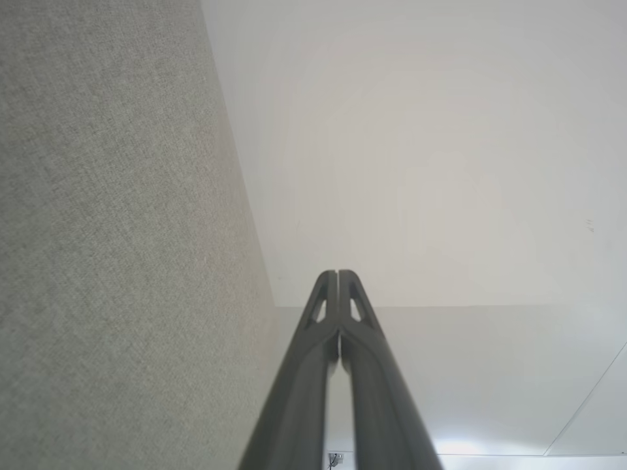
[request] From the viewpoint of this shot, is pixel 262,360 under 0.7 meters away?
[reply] yes
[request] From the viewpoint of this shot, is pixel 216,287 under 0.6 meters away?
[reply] yes
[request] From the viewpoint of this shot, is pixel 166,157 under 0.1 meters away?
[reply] no
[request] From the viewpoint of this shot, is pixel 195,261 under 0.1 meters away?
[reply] no
